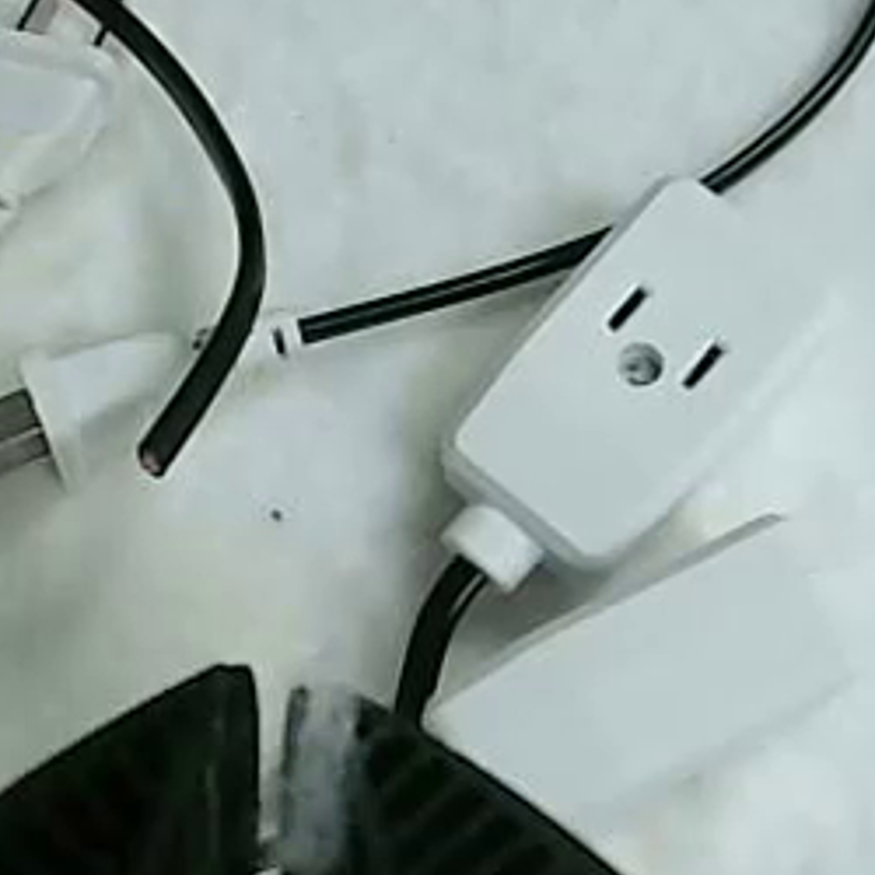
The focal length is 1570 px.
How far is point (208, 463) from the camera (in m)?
0.225
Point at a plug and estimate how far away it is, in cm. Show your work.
Position in the image: (656, 355)
Edges: (484, 569), (757, 228)
Apparent size = sqrt((757 - 484)**2 + (569 - 228)**2) = 437 px
Physical size ~ 5.8 cm
Distance from the camera = focal length * physical size / apparent size = 1570 * 5.8 / 437 = 20.8 cm
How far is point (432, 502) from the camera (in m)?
0.220
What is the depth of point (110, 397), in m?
0.214
